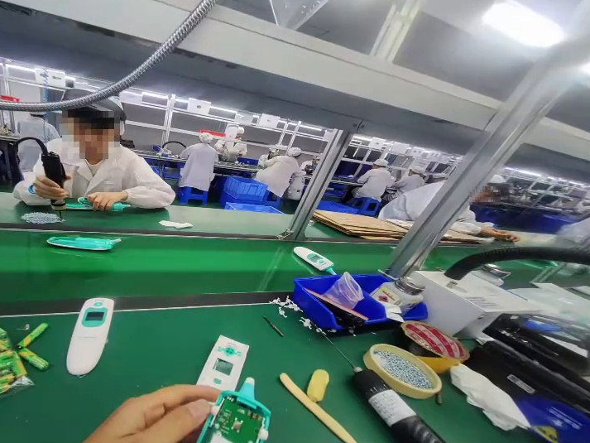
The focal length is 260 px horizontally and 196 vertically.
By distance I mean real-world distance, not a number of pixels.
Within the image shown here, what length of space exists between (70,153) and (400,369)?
1088 mm

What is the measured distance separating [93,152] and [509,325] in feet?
3.462

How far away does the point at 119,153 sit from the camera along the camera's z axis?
78.0 cm

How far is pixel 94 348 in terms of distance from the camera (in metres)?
0.236

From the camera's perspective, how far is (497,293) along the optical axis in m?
0.628

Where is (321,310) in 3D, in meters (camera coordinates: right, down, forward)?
(0.039, 0.188, 0.438)

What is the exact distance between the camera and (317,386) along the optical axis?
0.325 m

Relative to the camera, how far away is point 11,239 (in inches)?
21.54

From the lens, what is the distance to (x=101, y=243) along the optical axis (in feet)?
1.504

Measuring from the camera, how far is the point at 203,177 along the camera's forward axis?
3.223m

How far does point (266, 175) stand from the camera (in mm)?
3854

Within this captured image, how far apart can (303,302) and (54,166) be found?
0.658 meters

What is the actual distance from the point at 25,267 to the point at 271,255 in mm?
774

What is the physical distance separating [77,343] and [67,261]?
0.505 meters

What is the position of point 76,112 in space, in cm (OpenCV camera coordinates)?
(-59.7, -42.0, 58.4)

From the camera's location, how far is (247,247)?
2.663 ft

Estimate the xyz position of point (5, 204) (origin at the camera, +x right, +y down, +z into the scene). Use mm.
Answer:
(-854, -78, 541)
